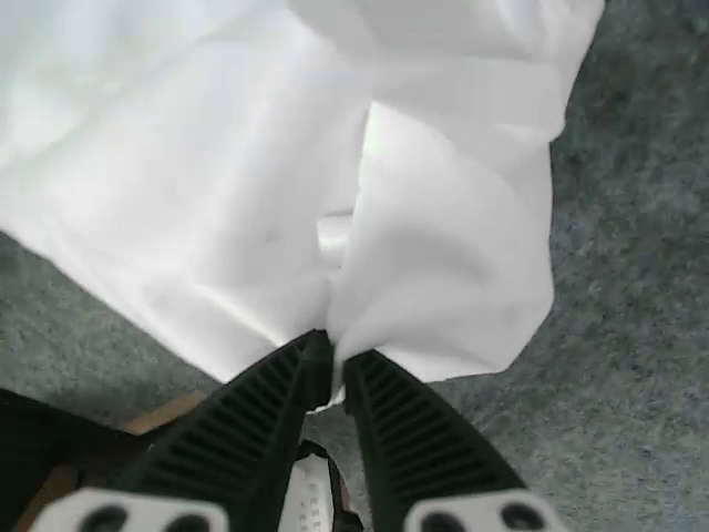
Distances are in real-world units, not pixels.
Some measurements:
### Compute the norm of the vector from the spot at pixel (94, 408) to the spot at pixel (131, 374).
3.7 cm

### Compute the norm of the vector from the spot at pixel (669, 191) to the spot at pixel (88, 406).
28.3 cm

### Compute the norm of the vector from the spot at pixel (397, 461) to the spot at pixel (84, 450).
25.1 cm

